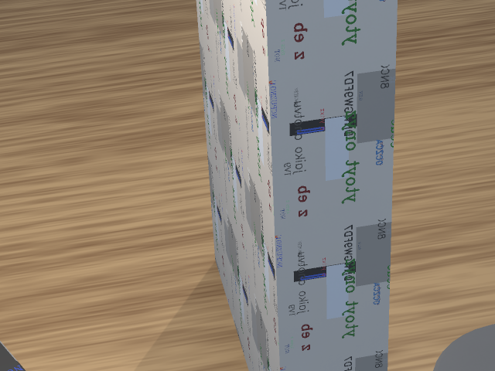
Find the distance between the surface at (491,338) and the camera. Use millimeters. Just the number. 526
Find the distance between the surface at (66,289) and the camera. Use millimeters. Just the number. 780
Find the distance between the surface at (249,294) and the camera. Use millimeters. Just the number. 656
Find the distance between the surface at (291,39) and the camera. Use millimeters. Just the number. 492
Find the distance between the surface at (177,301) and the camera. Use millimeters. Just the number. 765
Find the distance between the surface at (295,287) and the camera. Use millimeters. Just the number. 562
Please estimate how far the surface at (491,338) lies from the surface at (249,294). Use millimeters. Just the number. 167
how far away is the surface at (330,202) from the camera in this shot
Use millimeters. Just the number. 540
